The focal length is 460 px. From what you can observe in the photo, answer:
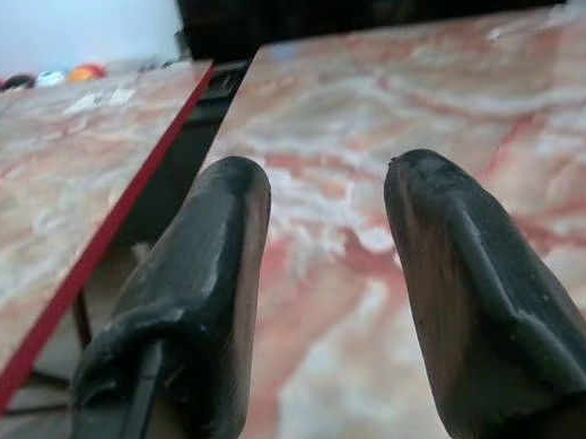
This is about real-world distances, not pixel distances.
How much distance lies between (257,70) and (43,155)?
1.141 feet

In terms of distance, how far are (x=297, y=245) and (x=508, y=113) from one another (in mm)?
277

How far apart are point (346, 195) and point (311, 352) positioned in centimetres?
15.2

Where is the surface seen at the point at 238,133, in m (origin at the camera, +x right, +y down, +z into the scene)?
(-0.059, -0.093, 0.501)

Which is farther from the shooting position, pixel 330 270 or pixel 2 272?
pixel 2 272

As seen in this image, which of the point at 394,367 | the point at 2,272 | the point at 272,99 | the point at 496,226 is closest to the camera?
the point at 496,226

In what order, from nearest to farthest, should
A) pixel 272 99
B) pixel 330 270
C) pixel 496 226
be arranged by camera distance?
1. pixel 496 226
2. pixel 330 270
3. pixel 272 99

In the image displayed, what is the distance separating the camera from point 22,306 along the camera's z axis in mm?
312

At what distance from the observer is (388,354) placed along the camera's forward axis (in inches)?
8.31

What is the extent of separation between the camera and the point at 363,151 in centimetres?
41.0

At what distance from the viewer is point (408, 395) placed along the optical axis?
0.627 feet

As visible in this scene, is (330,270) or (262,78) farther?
(262,78)

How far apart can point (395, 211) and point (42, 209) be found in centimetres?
42.8

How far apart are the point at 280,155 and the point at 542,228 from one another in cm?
23.8

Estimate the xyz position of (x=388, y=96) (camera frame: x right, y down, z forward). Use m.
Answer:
(0.113, -0.146, 0.537)

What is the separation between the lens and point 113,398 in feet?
0.220

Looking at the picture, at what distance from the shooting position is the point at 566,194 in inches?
11.78

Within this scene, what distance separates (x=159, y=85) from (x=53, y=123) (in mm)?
196

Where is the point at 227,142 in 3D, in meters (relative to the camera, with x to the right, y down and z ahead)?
(-0.068, -0.080, 0.482)

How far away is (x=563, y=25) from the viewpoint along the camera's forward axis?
0.741m

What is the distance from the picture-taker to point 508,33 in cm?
73.7

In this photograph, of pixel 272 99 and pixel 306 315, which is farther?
pixel 272 99

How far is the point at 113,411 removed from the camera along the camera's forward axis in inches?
2.58
